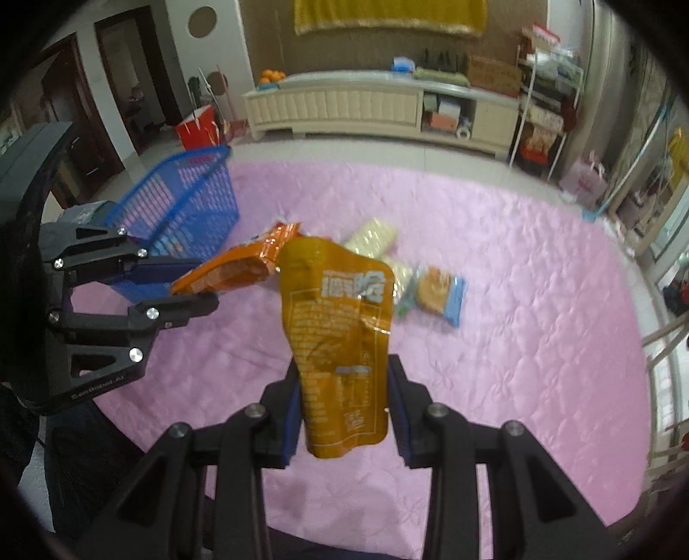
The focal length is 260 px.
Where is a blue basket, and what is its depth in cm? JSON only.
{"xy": [185, 216], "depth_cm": 27.0}
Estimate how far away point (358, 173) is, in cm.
46.5
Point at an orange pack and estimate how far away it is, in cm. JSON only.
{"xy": [241, 267], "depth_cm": 13.0}
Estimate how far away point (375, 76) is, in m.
1.149
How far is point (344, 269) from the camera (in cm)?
10.7
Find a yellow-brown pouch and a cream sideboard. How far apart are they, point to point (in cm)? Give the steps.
Yellow-brown pouch: at (340, 328), depth ≈ 10.0 cm
Cream sideboard: at (366, 108), depth ≈ 128.2 cm
Difference across the image ≈ 111.3 cm
Depth difference = 128.2 - 10.0 = 118.2 cm
Straight-line distance = √(difference across the image² + depth difference²) = √(111.3² + 118.2²) = 162.4 cm
